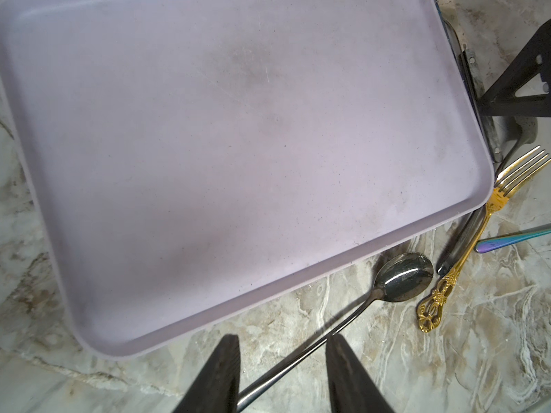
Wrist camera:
(1) Camera stays still; the likeliest spoon at x=403, y=278 moves. Right or left to be horizontally centred? Answer in JSON.
Solution: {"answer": "left"}
(2) Picture-wise, does getting the likeliest spoon at x=403, y=278 to the tray at x=245, y=141 require moving it down or up? Answer in JSON.
Solution: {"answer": "up"}
(3) Seen in the photo, is the tray at x=245, y=141 positioned left or right of the likeliest spoon at x=403, y=278? Answer in JSON.
Solution: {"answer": "left"}
